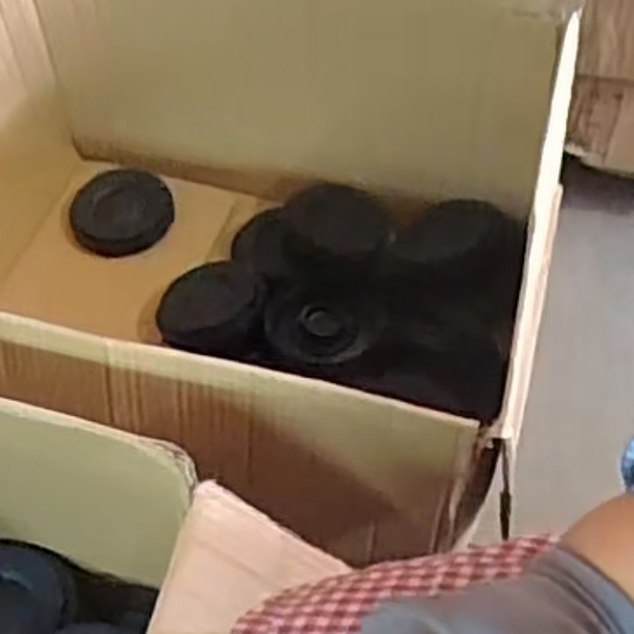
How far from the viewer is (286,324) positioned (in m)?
1.04

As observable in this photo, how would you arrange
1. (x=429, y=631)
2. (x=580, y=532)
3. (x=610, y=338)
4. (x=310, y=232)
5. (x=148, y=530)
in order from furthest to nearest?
(x=610, y=338) > (x=310, y=232) > (x=148, y=530) > (x=580, y=532) > (x=429, y=631)

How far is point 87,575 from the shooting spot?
80.5 cm

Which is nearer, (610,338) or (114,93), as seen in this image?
(114,93)

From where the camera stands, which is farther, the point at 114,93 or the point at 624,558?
the point at 114,93

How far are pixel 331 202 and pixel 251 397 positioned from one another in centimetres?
48.8

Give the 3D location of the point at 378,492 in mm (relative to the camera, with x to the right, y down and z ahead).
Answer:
(44, 126, 709)

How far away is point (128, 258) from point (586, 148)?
833mm

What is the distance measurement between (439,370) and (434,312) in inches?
2.67

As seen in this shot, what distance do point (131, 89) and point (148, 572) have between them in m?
0.61

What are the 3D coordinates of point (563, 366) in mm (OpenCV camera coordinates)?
(398, 82, 1618)

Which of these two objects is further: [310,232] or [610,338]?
[610,338]

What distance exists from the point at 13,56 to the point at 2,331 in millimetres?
457

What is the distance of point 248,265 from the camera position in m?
1.08

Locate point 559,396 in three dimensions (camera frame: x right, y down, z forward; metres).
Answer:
(0.388, 0.128, 1.596)

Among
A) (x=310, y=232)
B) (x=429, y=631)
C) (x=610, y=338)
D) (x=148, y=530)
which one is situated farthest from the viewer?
(x=610, y=338)

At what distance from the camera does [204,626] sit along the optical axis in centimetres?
55.0

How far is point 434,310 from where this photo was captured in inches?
41.04

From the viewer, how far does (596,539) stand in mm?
353

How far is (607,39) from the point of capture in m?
1.48

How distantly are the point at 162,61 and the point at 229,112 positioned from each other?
0.11 m

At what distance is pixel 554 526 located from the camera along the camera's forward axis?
4.546ft

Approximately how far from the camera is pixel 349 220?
1.12 m
